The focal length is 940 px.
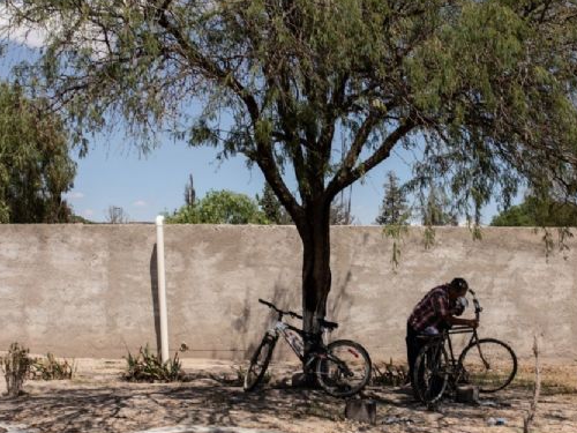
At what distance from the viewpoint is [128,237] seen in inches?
563

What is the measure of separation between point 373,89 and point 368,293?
5696mm

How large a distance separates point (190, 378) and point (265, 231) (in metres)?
2.96

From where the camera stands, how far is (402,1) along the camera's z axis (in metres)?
8.75

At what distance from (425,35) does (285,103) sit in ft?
4.71

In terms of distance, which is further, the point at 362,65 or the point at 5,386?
the point at 5,386

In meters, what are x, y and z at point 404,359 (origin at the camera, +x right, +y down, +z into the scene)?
(1.75, 2.16, 13.97)

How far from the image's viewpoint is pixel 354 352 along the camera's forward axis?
992 cm

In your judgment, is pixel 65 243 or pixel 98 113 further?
pixel 65 243

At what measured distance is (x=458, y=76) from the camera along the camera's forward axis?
27.3 feet

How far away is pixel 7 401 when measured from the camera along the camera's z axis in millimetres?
10162

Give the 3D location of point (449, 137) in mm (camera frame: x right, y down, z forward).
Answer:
(1554, -759, 8968)

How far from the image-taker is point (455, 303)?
9.75m

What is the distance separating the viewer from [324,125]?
9240mm

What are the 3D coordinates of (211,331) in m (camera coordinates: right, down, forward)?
(-1.14, 1.72, 14.07)

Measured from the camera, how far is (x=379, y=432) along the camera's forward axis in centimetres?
834

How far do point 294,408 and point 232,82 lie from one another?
3259mm

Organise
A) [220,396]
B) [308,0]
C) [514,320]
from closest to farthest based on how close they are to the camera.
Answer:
1. [308,0]
2. [220,396]
3. [514,320]

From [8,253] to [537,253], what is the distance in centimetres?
800

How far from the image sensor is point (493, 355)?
13.8m

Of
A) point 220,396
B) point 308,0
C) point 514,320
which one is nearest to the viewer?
point 308,0

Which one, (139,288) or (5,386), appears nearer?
(5,386)

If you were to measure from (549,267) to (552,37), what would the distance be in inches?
232
